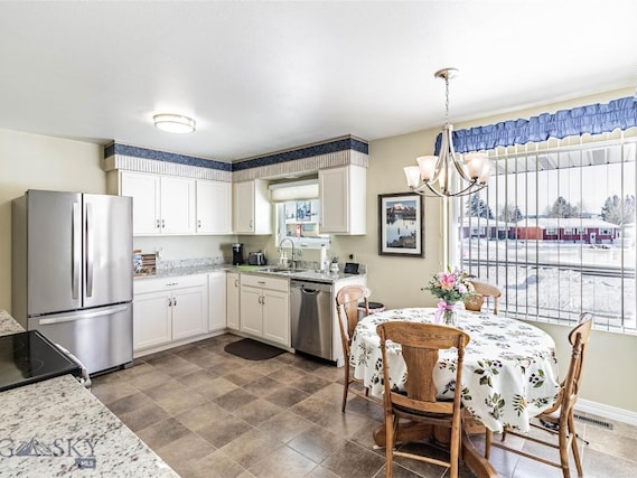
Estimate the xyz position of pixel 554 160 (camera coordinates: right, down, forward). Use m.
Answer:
(1.95, -0.64, 2.86)

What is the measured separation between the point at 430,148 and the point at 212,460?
3258 millimetres

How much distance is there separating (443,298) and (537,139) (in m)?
1.64

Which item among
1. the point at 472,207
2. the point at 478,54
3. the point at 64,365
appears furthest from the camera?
the point at 472,207

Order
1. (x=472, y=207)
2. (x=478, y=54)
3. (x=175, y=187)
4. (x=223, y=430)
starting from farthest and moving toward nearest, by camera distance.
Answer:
(x=175, y=187), (x=472, y=207), (x=223, y=430), (x=478, y=54)

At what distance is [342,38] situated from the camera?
195 centimetres

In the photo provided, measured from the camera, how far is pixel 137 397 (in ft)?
9.98

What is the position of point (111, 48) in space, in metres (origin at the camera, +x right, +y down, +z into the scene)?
(-1.21, -1.11, 2.06)

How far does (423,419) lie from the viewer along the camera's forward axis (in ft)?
6.07

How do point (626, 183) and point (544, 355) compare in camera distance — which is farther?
point (626, 183)

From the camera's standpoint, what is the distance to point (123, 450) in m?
0.82

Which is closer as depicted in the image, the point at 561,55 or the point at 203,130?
the point at 561,55

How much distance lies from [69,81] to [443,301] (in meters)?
3.02

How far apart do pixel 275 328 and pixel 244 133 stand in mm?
2275

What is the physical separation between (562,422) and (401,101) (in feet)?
7.93

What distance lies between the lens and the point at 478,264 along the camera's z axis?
329 cm

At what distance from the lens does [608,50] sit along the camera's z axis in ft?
6.82

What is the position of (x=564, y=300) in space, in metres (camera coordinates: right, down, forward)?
(2.02, 0.50, 2.84)

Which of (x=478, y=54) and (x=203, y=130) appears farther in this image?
(x=203, y=130)

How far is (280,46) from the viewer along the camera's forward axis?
203 cm

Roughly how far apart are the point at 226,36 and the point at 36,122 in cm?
259

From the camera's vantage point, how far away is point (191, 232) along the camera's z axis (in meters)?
4.75

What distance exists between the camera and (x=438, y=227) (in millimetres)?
3510
